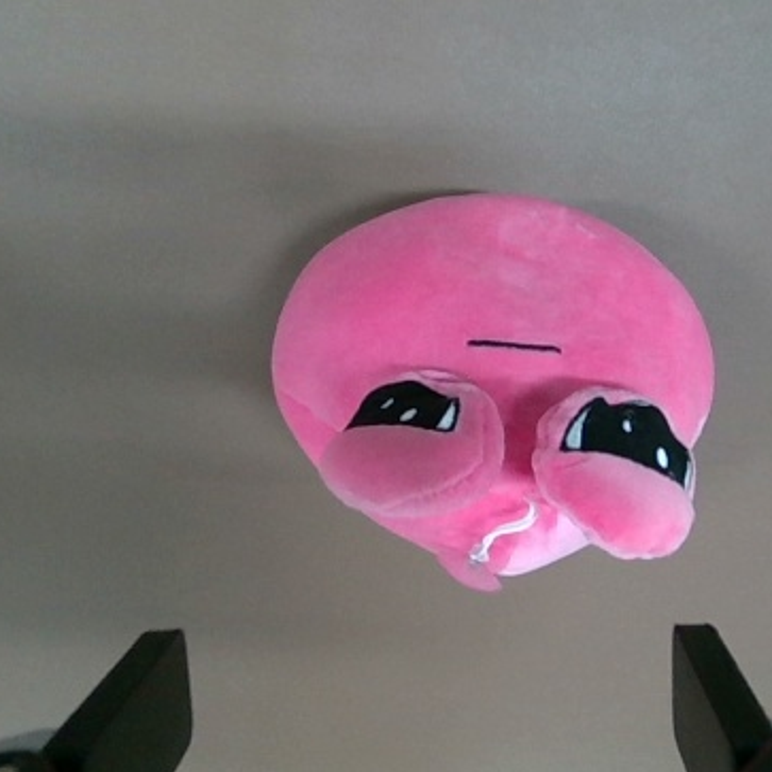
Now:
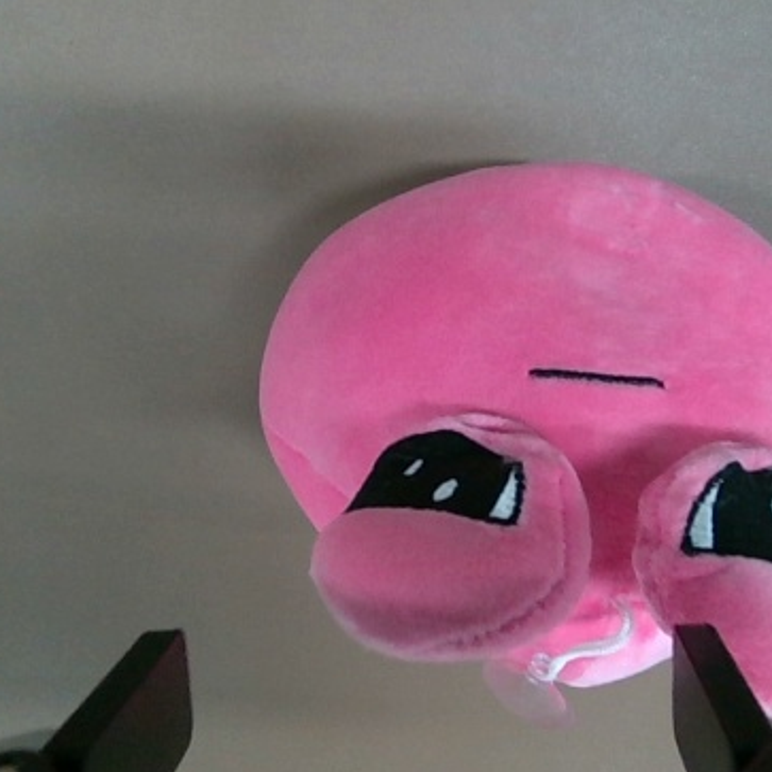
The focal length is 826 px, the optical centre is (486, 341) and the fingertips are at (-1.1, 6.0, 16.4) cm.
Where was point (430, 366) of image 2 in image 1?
[398, 340]
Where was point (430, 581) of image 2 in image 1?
[398, 464]
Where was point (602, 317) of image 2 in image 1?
[520, 305]
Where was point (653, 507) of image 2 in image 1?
[545, 425]
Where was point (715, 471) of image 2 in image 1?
[586, 402]
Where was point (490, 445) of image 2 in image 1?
[438, 389]
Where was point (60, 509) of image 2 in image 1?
[103, 469]
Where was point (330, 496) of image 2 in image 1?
[327, 434]
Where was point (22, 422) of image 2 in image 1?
[71, 397]
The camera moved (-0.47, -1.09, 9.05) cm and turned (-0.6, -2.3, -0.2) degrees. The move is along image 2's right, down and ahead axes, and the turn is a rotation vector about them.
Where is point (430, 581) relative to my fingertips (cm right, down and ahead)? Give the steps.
Same point in image 1: (398, 464)
Lens distortion: small
With the camera's turn undone = (398, 464) rotated by (0.6, 2.3, 0.2) degrees = (431, 455)
Disparity in y = 455 - 581 = -126 px
Pixels from centre = 455 - 341 = 114 px
Depth = (focal length * move down - pixels from centre * move ahead) / disparity = (826 * (-1.09) - 114 * 9.05) / (-126) = (-900.34 - 1031.7) / (-126) = -1932.04 / (-126) = 15.3 cm
Right of the camera = (x - centre x) * depth / focal length = (430 - 486) * 15.3 / 826 = -1.0 cm
Down from the camera = (y - centre y) * depth / focal length = (581 - 341) * 15.3 / 826 = 4.4 cm
From the fingertips = (right, down, depth) - fingertips = (-1.0, 4.4, 15.3) - (-1.1, 6.0, 16.4) = (0.1, -1.6, -1.1) cm
If I closed now, would that point be between the fingertips? maybe
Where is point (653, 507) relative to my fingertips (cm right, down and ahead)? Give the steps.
Same point in image 1: (545, 425)
Lens distortion: small
With the camera's turn undone = (545, 425) rotated by (0.6, 2.3, 0.2) degrees = (578, 417)
Disparity in y = 417 - 507 = -90 px
Pixels from centre = 417 - 341 = 76 px
Depth = (focal length * move down - pixels from centre * move ahead) / disparity = (826 * (-1.09) - 76 * 9.05) / (-90) = (-900.34 - 687.8) / (-90) = -1588.14 / (-90) = 17.6 cm
Right of the camera = (x - centre x) * depth / focal length = (653 - 486) * 17.6 / 826 = 3.6 cm
Down from the camera = (y - centre y) * depth / focal length = (507 - 341) * 17.6 / 826 = 3.5 cm
From the fingertips = (right, down, depth) - fingertips = (3.6, 3.5, 17.6) - (-1.1, 6.0, 16.4) = (4.7, -2.5, 1.2) cm
If I closed now, would that point be between the fingertips? no
